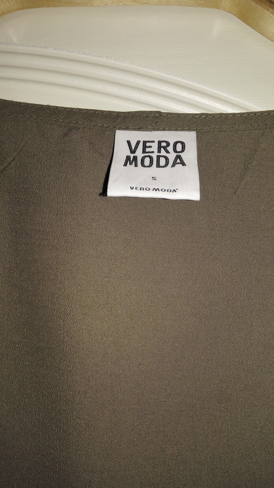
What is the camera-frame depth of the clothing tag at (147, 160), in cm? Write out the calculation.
Edges: (110, 168), (198, 168)
Real span across the line of sight ≈ 4.3 cm
Span in the image = 198 − 110 = 88 px
Focal length ≈ 360 px
Distance from the camera = focal length × real span ÷ span in the image = 360 × 4.3 ÷ 88 = 17.6 cm
